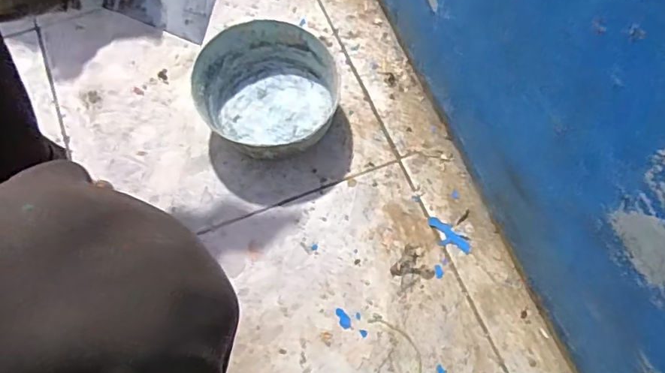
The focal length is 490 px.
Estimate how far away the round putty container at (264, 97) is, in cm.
66.1
